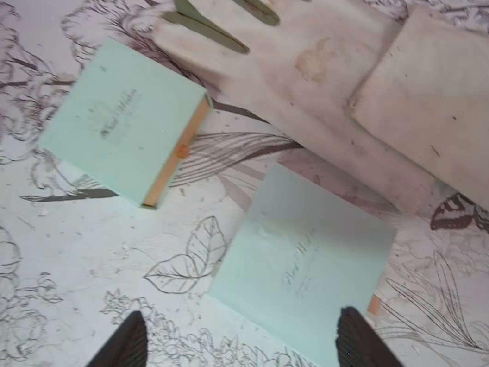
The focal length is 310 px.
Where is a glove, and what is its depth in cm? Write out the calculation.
Pixel: (267, 29)
Edges: (279, 128), (363, 3)
Apparent span = √((363 - 279)² + (128 - 3)²) = 151 px
Real span ≈ 12.8 cm
Depth = focal length × real span / apparent span = 310 × 12.8 / 151 = 26.3 cm
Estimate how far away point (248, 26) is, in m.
0.264
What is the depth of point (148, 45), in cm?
27.7
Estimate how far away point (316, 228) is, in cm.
20.2
